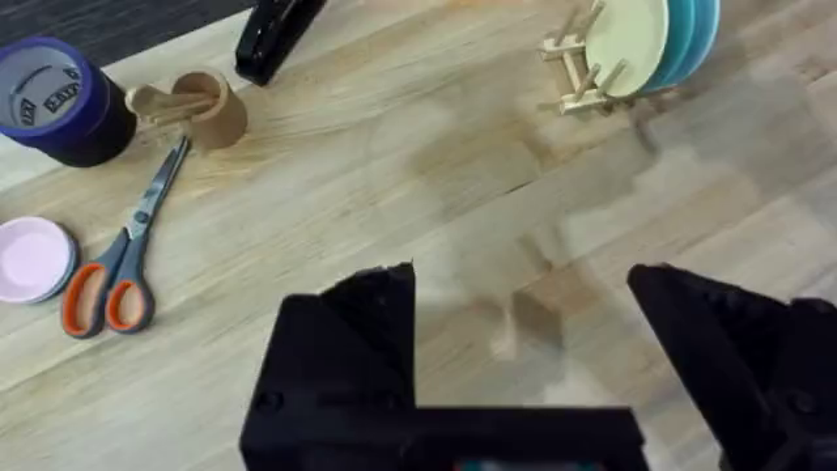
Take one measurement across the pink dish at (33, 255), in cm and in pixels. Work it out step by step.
True size ≈ 7.8 cm
Edges: (39, 217), (39, 301)
Size in pixels = 301 − 217 = 84 px
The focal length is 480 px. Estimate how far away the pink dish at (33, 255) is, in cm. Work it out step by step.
Distance from the camera = focal length × true size ÷ size in pixels = 480 × 7.8 ÷ 84 = 44.6 cm
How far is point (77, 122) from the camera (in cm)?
41.5
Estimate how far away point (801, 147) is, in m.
0.511
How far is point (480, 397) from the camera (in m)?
0.436
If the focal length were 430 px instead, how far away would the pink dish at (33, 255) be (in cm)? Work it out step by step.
Distance from the camera = focal length × true size ÷ size in pixels = 430 × 7.8 ÷ 84 = 39.9 cm
